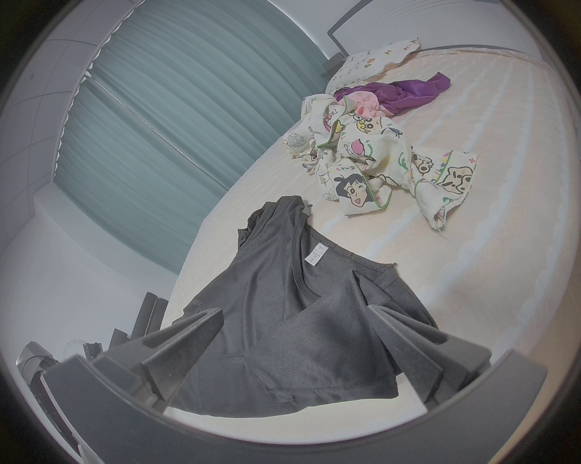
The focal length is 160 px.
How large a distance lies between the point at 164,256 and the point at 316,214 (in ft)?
8.504

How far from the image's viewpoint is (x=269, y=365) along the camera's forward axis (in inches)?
4.92

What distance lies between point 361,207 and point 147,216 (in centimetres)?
234.1

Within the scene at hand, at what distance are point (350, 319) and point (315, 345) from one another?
0.130 ft

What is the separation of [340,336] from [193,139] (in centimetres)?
179.2

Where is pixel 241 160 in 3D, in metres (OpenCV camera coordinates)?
(-0.501, -0.733, 1.476)

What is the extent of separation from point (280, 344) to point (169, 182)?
6.410 ft

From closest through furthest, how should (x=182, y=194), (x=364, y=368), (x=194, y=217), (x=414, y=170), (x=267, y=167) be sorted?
1. (x=364, y=368)
2. (x=414, y=170)
3. (x=267, y=167)
4. (x=182, y=194)
5. (x=194, y=217)

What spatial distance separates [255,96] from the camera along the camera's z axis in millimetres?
1156

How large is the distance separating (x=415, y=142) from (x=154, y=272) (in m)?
2.899

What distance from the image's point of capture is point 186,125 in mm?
1144

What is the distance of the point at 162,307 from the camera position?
1.567m

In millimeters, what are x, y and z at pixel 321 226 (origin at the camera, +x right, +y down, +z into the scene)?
(49, -9, 240)

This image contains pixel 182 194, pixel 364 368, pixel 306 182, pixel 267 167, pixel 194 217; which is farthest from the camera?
pixel 194 217

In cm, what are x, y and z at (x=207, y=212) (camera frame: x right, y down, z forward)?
(-98.8, -23.3, 172.9)

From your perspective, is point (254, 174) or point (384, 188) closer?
point (384, 188)

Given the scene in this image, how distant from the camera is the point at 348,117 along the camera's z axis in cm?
20.0

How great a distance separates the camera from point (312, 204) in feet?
0.947

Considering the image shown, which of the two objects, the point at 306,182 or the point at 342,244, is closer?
the point at 342,244

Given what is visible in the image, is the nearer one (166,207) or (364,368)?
(364,368)

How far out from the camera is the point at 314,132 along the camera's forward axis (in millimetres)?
263

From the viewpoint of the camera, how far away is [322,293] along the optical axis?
0.172 meters

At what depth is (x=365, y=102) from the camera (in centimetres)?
25.0
